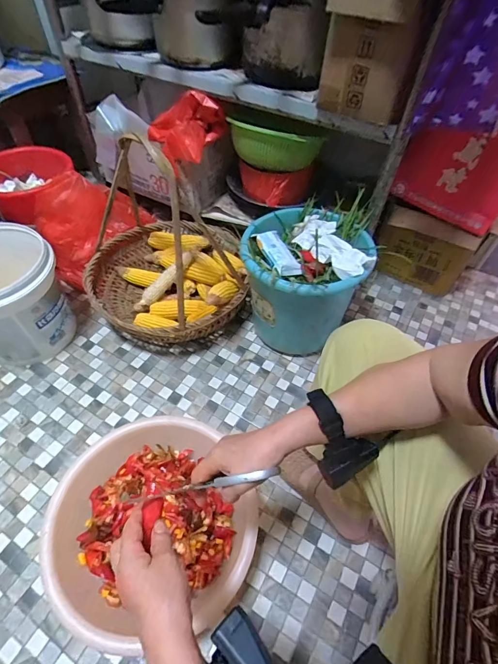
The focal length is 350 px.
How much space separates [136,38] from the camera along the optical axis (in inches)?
36.69

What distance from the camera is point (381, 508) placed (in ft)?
1.529

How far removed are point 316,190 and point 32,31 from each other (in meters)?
1.283

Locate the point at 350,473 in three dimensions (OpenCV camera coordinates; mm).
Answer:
(118, 164, 408)

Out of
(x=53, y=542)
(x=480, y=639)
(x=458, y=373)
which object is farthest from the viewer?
(x=53, y=542)

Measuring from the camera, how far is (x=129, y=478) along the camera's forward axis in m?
0.706

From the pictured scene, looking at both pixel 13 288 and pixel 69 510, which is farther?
pixel 13 288

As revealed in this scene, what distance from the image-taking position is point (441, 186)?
2.990 feet

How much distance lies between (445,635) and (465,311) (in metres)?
0.992

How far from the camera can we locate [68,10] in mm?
946

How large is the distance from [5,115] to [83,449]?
101.7cm

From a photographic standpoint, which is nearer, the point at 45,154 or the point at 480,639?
the point at 480,639

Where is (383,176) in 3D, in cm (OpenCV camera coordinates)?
(32.5, -37.4, 84.6)

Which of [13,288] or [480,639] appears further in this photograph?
[13,288]

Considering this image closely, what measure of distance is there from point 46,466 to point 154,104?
112.3cm

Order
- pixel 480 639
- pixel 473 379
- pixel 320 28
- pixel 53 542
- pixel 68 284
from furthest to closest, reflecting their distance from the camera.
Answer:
1. pixel 68 284
2. pixel 320 28
3. pixel 53 542
4. pixel 473 379
5. pixel 480 639

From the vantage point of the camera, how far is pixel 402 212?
971mm

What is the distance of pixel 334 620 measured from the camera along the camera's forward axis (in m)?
0.612

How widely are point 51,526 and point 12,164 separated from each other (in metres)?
1.055

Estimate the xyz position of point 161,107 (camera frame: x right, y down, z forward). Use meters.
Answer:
(-0.288, -0.739, 1.156)

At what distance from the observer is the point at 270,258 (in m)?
0.784

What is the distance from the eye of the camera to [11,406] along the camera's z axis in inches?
32.72

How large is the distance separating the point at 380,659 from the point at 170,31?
1.230 metres
